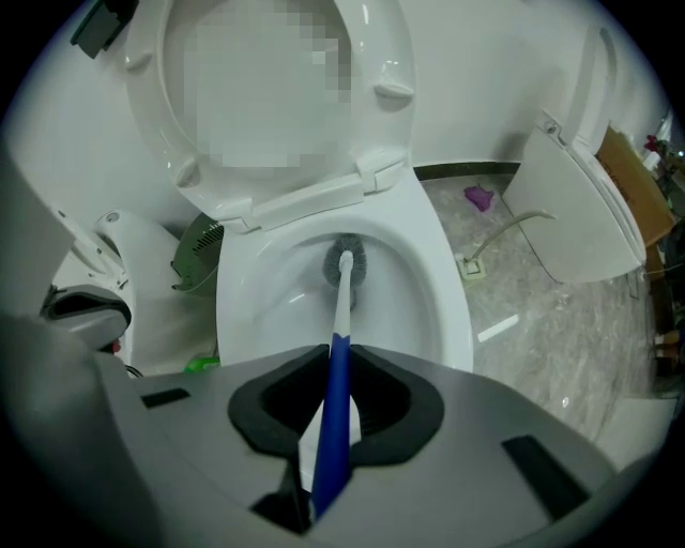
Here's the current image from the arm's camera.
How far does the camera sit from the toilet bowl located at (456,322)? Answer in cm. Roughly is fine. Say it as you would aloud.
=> Sixteen centimetres
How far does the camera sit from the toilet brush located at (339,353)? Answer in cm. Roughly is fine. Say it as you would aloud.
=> Eleven centimetres
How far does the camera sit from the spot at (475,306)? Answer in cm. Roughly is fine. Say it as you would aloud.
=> Fifty centimetres
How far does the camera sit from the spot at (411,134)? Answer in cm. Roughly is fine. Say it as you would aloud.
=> Seventeen centimetres
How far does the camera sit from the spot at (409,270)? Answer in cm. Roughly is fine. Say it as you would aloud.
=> Twenty-four centimetres
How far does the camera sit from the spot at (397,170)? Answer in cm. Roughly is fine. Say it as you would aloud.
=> Twenty-two centimetres
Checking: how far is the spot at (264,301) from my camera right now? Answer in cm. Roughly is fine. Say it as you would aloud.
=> Twenty-eight centimetres
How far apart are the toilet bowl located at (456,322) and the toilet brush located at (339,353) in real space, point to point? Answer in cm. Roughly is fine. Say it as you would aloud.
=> Fifteen centimetres
